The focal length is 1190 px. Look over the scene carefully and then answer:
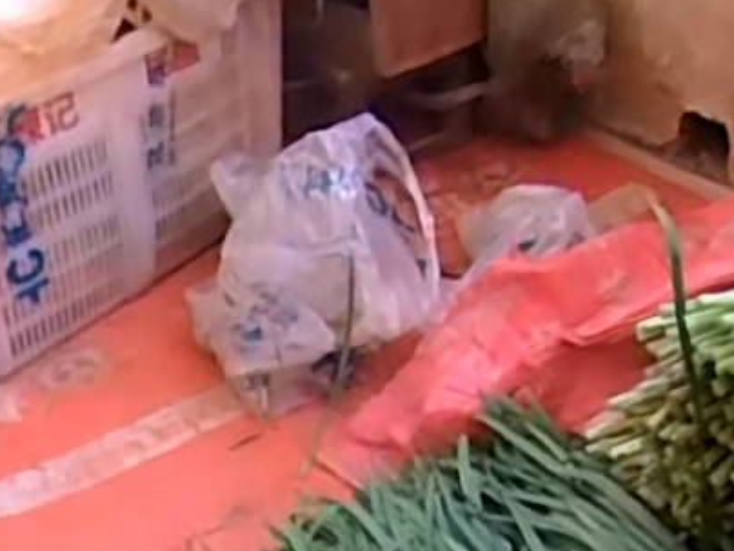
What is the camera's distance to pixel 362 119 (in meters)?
1.30

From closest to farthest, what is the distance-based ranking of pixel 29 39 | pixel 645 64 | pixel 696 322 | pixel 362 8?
pixel 696 322
pixel 29 39
pixel 362 8
pixel 645 64

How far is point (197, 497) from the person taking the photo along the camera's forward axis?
1224 millimetres

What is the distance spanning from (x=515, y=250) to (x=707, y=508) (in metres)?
0.56

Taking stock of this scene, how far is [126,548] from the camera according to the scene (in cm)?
114.8

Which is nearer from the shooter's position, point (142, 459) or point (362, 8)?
point (142, 459)

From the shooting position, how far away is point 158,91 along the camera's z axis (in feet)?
4.46

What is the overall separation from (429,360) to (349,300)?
109mm

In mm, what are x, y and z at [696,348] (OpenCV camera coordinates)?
(197, 44, 712)

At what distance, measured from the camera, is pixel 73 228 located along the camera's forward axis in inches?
52.66

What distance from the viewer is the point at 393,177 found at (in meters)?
1.39

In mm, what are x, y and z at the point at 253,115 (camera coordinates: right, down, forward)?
(-145, -204, 1518)

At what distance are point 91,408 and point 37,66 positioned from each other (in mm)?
397

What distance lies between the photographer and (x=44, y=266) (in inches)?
52.30

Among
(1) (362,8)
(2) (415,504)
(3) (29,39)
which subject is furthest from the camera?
(1) (362,8)

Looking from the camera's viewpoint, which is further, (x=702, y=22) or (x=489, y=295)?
(x=702, y=22)

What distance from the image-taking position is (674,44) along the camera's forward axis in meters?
1.56

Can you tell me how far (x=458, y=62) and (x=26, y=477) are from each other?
2.642 ft

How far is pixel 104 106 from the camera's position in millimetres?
1296

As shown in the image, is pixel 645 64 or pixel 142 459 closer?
pixel 142 459

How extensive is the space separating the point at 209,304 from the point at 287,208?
0.500 feet

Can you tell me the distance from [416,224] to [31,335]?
0.47 meters

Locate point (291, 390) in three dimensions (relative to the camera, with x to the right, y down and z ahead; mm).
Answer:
(-82, 124, 1277)
